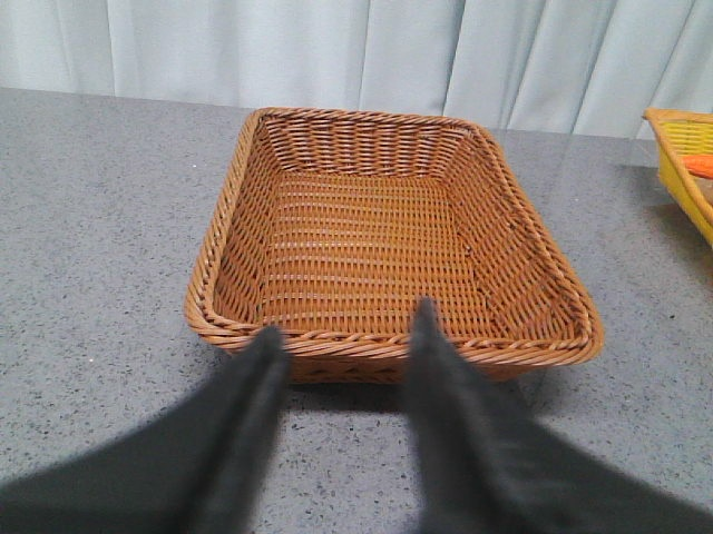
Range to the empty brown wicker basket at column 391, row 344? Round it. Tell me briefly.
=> The camera is 29 cm from the empty brown wicker basket at column 391, row 344.
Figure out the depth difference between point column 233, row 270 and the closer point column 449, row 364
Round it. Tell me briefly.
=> It's 26 cm deeper.
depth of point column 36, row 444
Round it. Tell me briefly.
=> Maybe 30 cm.
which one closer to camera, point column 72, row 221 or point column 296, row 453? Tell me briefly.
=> Going with point column 296, row 453.
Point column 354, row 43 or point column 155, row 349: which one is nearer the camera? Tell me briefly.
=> Looks like point column 155, row 349.
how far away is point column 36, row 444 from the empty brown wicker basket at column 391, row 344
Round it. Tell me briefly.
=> Somewhere around 20 cm.
